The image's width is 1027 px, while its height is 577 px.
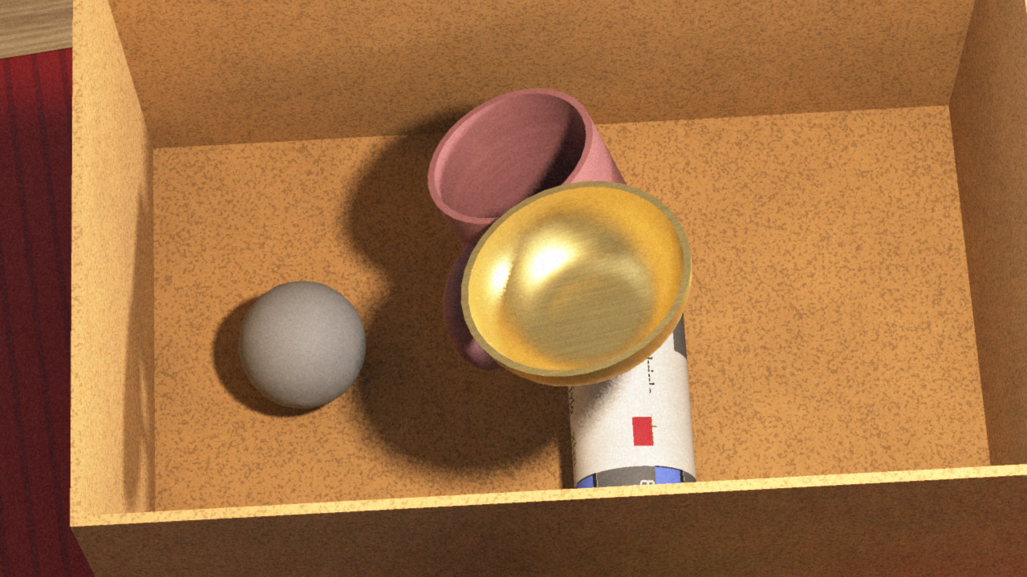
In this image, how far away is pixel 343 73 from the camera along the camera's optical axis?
1.371 m

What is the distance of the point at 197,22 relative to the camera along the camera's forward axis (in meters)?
1.319

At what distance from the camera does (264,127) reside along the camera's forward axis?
4.654 feet

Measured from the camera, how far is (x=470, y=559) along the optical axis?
3.927 ft

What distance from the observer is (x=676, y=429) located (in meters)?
1.326

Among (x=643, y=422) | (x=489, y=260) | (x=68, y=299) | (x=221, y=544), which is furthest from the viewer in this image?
(x=68, y=299)

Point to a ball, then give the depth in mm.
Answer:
[302,344], 1335 mm

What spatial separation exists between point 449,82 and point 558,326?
0.190 meters

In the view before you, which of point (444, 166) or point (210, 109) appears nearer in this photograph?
point (444, 166)

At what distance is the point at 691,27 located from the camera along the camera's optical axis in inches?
53.02

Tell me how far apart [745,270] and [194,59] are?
268mm

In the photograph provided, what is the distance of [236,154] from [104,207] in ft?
0.615

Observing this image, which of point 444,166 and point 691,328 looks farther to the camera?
point 691,328

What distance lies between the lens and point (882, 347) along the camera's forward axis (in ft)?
4.553

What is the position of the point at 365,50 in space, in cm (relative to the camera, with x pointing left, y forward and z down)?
(6.5, 135.1, -10.5)

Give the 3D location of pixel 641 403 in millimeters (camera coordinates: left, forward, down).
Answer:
(-55, 1323, 50)

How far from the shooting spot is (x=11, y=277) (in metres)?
1.413

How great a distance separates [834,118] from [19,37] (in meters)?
1.000
